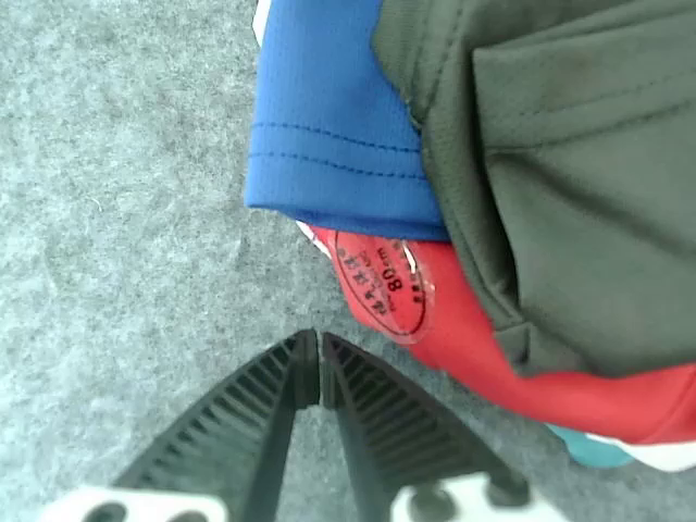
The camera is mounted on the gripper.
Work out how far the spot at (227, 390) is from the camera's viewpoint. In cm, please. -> 10.4 cm
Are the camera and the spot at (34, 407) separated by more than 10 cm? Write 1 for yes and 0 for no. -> 1
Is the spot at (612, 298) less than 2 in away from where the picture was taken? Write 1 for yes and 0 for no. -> 0
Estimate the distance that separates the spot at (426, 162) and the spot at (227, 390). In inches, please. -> 2.6 in
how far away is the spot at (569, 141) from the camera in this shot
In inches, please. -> 3.7 in
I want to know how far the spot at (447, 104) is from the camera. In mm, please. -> 99 mm
